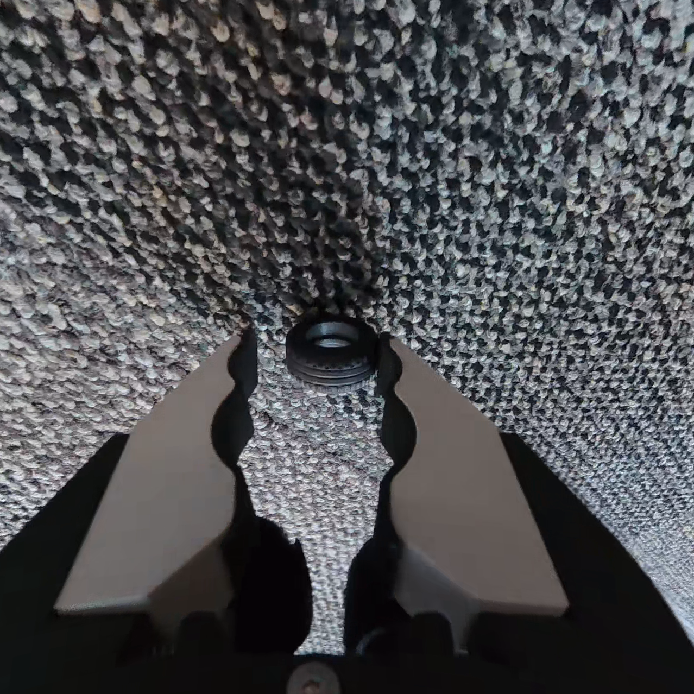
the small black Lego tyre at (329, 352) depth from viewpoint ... 134 millimetres
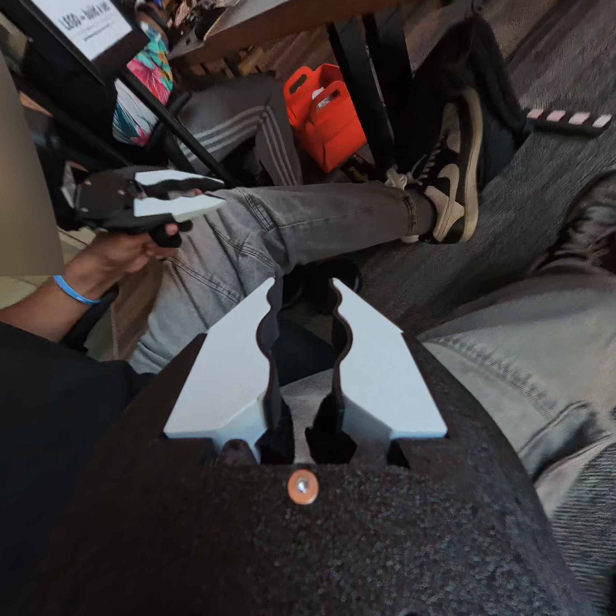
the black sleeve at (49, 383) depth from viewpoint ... 226 millimetres
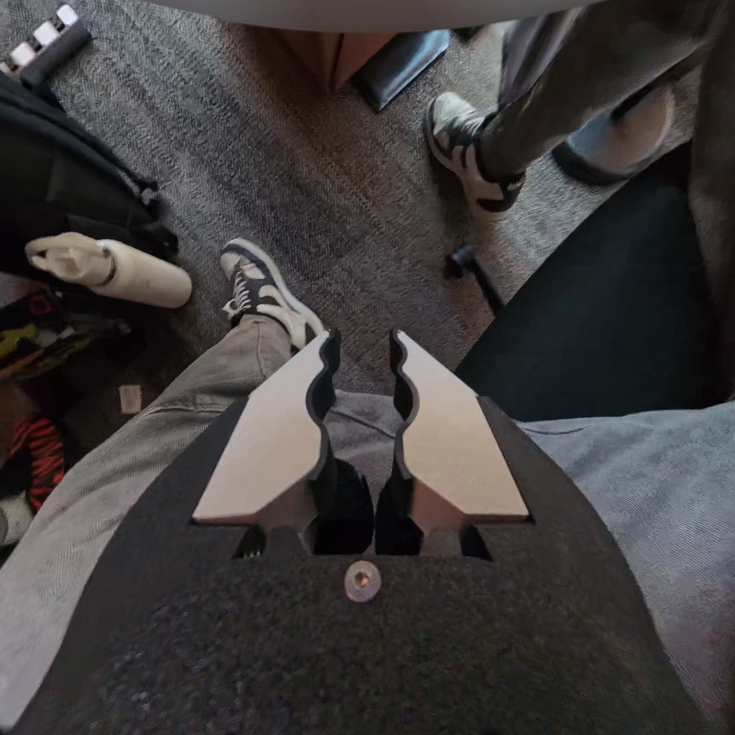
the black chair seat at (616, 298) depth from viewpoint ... 221 millimetres
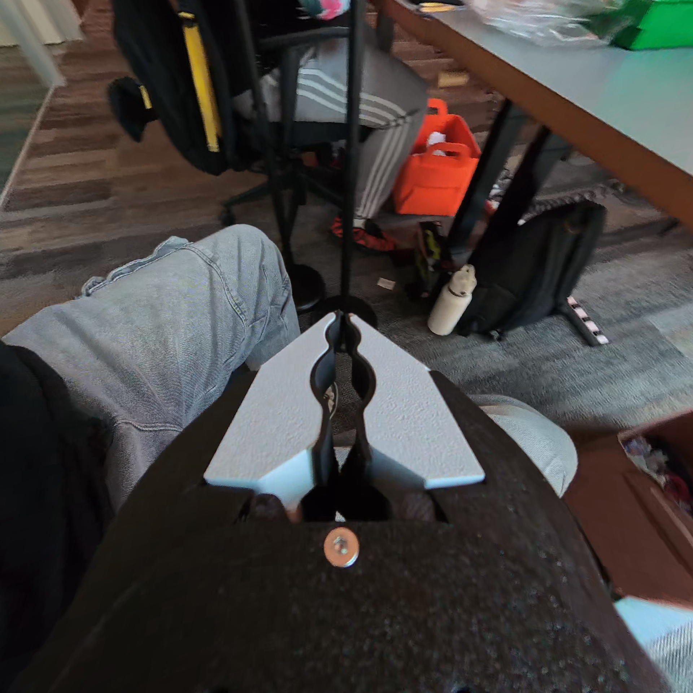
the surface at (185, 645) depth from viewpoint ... 40 millimetres
